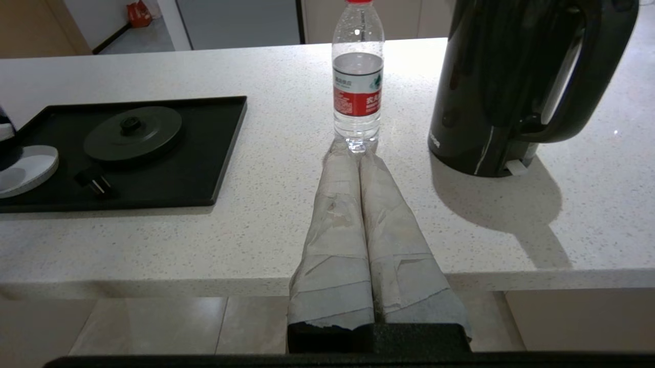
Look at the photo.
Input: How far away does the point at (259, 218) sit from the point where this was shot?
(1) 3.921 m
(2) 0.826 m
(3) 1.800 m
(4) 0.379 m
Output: 4
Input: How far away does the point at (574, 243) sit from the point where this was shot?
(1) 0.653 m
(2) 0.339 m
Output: 2
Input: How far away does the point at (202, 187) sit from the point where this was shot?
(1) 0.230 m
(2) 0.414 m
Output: 2
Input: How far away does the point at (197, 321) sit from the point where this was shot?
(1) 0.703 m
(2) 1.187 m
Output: 2
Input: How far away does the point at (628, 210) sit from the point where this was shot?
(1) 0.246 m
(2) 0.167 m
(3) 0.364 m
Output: 3
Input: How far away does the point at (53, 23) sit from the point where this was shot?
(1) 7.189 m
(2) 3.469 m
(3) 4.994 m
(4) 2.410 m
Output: 4
